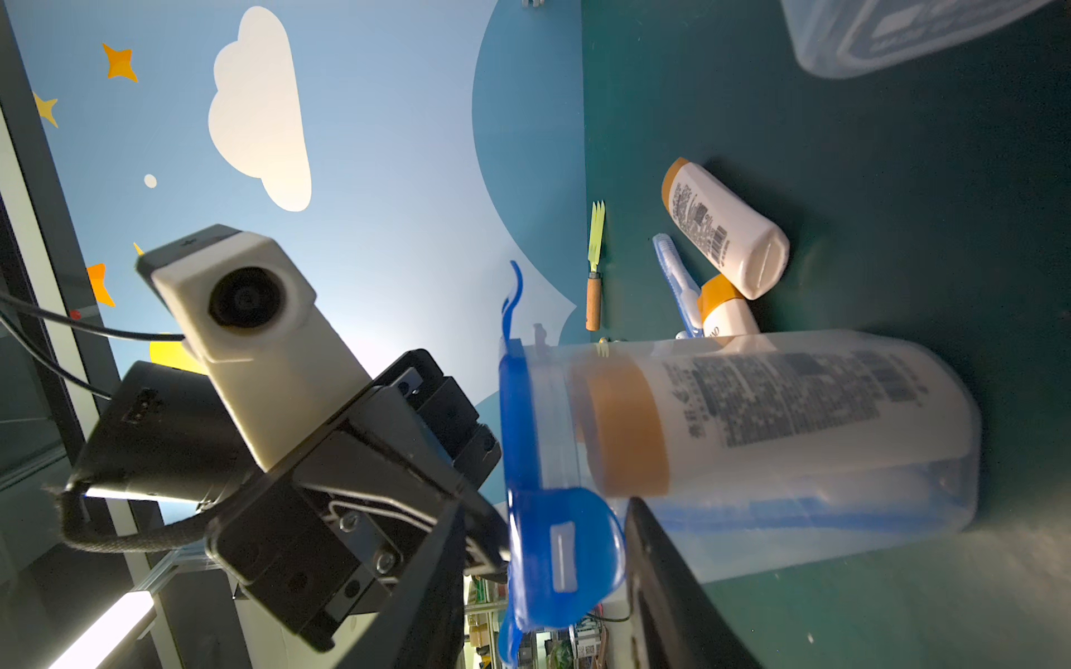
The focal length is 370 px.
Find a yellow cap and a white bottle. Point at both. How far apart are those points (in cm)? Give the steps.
Yellow cap: at (678, 163), depth ≈ 25.8 cm
White bottle: at (742, 242), depth ≈ 18.9 cm
Difference across the image ≈ 6.3 cm
Depth difference = 25.8 − 18.9 = 6.9 cm
Total distance = √(difference across the image² + depth difference²) = √(6.3² + 6.9²) = 9.3 cm
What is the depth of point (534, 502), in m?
0.10
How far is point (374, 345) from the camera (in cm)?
75.4
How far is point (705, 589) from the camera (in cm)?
31.2
